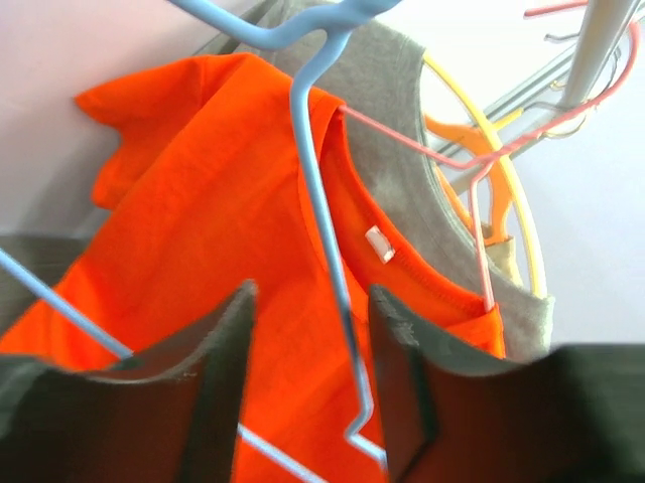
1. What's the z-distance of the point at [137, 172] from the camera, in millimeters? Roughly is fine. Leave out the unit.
372
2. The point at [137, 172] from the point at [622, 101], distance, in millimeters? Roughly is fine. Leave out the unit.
771
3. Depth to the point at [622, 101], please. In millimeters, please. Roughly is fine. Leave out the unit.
671
